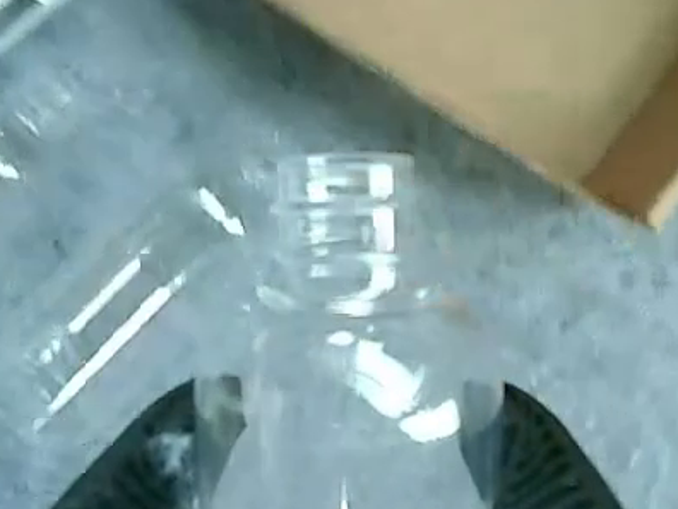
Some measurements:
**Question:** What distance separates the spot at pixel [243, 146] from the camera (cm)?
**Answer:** 24.1cm.

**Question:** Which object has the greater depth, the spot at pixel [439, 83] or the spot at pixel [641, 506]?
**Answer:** The spot at pixel [641, 506].

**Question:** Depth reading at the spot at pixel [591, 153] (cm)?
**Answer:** 24.5cm.

